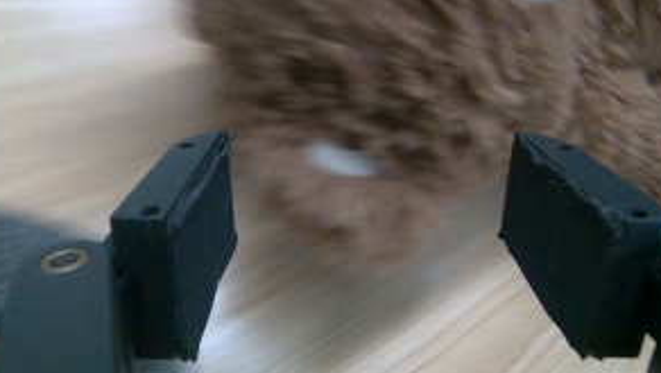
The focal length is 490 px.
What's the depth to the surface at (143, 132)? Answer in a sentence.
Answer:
The surface at (143, 132) is at a depth of 7.8 inches.
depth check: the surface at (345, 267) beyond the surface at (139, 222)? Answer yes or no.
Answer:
Yes.
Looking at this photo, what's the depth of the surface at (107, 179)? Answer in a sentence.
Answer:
Seen from the camera, the surface at (107, 179) lies at a depth of 7.2 inches.
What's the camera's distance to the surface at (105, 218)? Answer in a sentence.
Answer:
Measured from the camera, the surface at (105, 218) is 6.9 inches away.
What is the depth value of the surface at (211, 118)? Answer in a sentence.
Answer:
From where the picture was taken, the surface at (211, 118) is about 8.3 inches away.
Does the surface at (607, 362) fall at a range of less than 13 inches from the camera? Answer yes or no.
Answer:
Yes.
